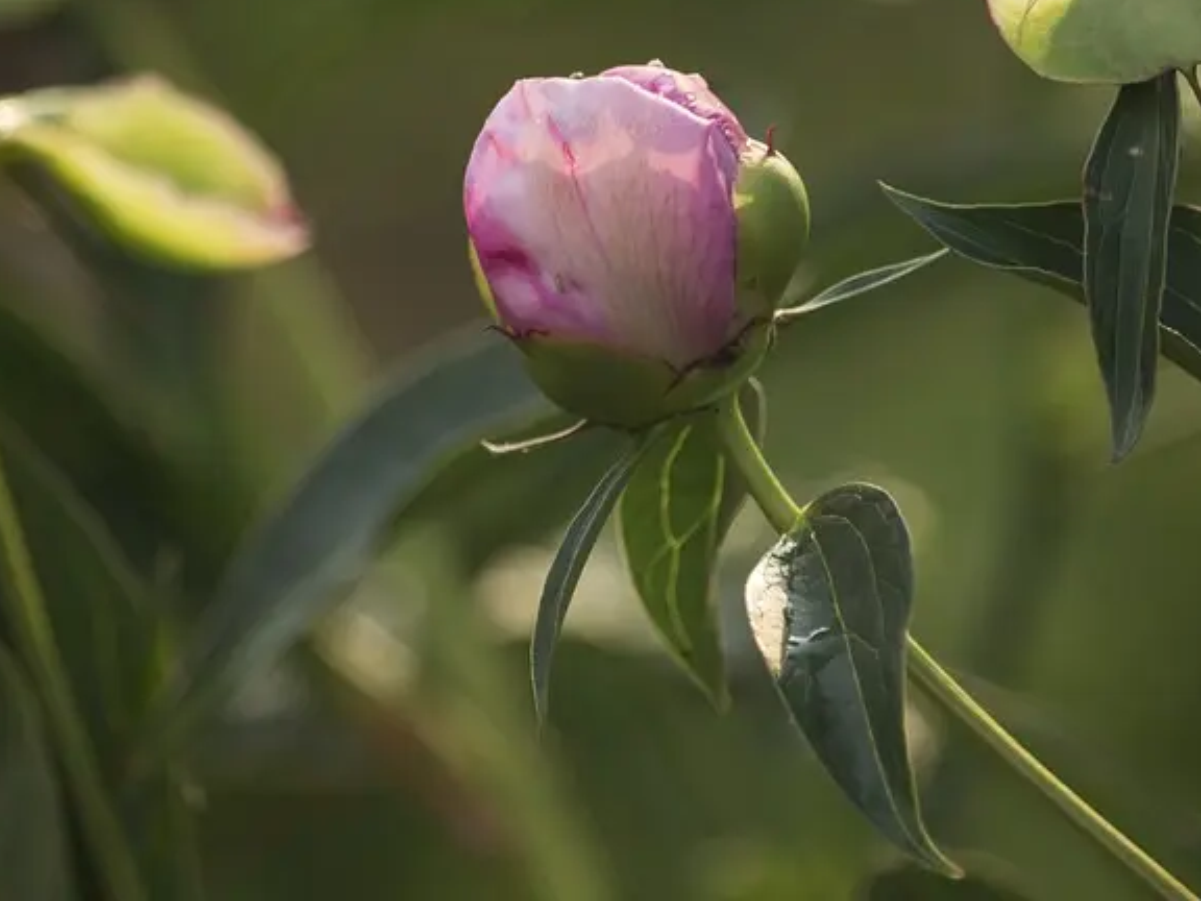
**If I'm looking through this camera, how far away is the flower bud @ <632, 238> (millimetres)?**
It's about 388 millimetres away.

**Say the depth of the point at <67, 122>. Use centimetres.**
About 51.3 centimetres.

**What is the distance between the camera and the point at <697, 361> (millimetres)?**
389 millimetres or so.

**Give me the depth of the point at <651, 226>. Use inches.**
15.2 inches from the camera.

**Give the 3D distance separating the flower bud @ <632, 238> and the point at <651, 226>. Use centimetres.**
I'd say 0.3 centimetres.

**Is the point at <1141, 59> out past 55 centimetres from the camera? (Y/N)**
N

